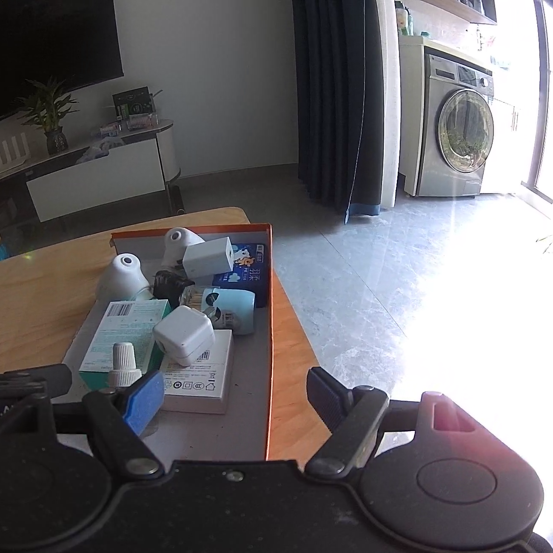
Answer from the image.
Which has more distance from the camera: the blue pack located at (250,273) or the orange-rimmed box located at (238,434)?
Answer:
The blue pack is farther.
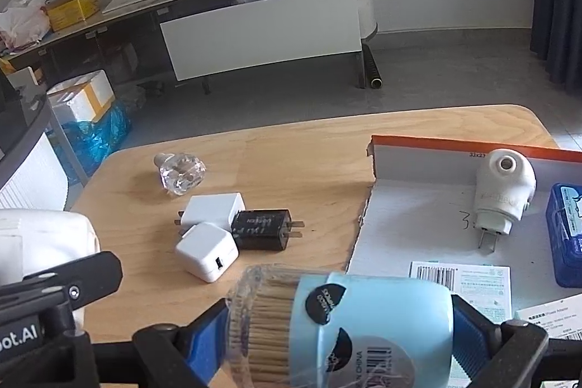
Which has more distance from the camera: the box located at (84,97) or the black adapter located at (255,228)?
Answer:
The box is farther.
